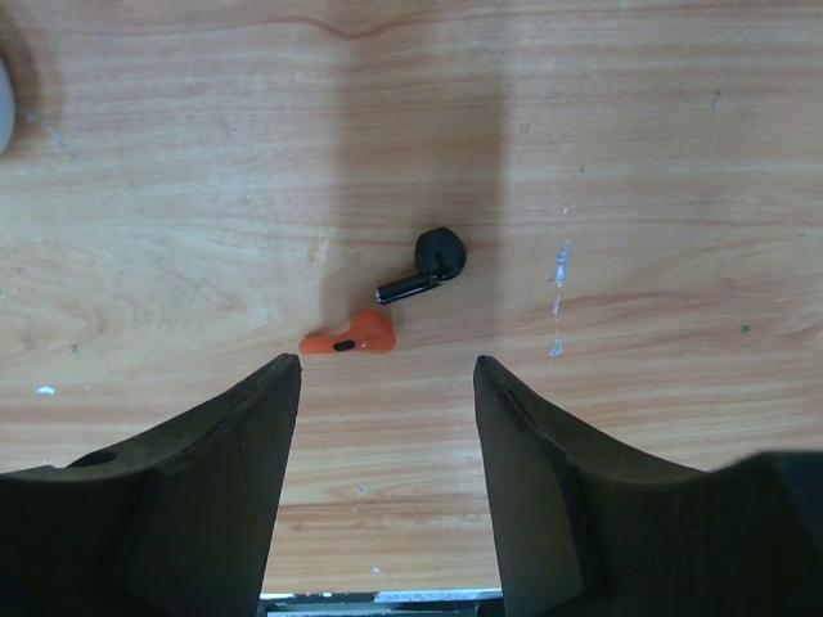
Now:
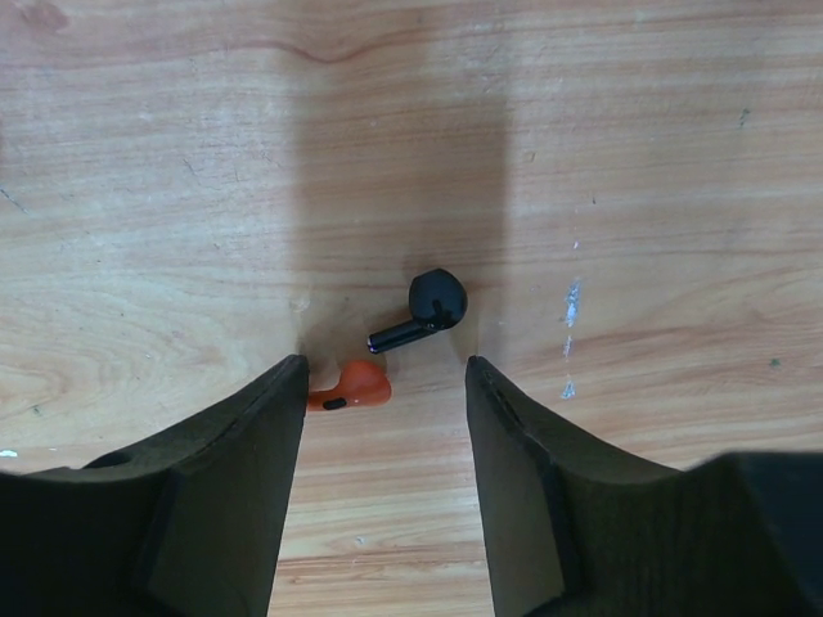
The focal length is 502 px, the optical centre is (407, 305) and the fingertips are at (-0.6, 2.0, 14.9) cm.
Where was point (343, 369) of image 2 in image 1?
[353, 318]
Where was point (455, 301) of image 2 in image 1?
[456, 257]
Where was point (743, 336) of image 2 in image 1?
[716, 302]
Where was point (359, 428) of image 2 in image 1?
[365, 377]
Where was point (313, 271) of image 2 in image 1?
[330, 226]
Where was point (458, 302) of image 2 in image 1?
[458, 259]
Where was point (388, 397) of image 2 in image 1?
[393, 347]
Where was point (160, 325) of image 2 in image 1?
[190, 272]
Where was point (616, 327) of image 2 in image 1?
[601, 289]
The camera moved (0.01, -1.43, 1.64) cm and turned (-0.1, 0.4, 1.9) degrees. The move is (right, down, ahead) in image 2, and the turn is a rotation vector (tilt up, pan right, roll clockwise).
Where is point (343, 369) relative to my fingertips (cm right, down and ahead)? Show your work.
Match in image 1: (353, 318)
Lens distortion: small
Corrected for the turn = (353, 318) rotated by (0.1, -0.4, -1.9) degrees = (350, 319)
Shift in y = 319 - 369 = -50 px
Pixels from centre = 319 - 305 = 14 px
Depth = (focal length * move down - pixels from centre * move ahead) / shift = (502 * (-1.43) - 14 * 1.64) / (-50) = (-717.86 - 22.96) / (-50) = -740.82 / (-50) = 14.8 cm
Right of the camera = (x - centre x) * depth / focal length = (343 - 407) * 14.8 / 502 = -1.9 cm
Down from the camera = (y - centre y) * depth / focal length = (369 - 305) * 14.8 / 502 = 1.9 cm
From the fingertips = (right, down, depth) - fingertips = (-1.9, 1.9, 14.8) - (-0.6, 2.0, 14.9) = (-1.3, -0.1, -0.1) cm
Is that point where the fingertips would close? yes
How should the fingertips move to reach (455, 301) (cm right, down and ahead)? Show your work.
Match in image 1: (456, 257)
Lens distortion: small
Corrected for the turn = (456, 257) rotated by (0.1, -0.4, -1.9) degrees = (451, 255)
Shift in y = 255 - 301 = -46 px
Pixels from centre = 255 - 305 = -50 px
Depth = (focal length * move down - pixels from centre * move ahead) / shift = (502 * (-1.43) - (-50) * 1.64) / (-46) = (-717.86 - (-82)) / (-46) = -635.86 / (-46) = 13.8 cm
Right of the camera = (x - centre x) * depth / focal length = (455 - 407) * 13.8 / 502 = 1.3 cm
Down from the camera = (y - centre y) * depth / focal length = (301 - 305) * 13.8 / 502 = -0.1 cm
From the fingertips = (right, down, depth) - fingertips = (1.3, -0.1, 13.8) - (-0.6, 2.0, 14.9) = (1.9, -2.1, -1.1) cm
Is that point where the fingertips would close? no
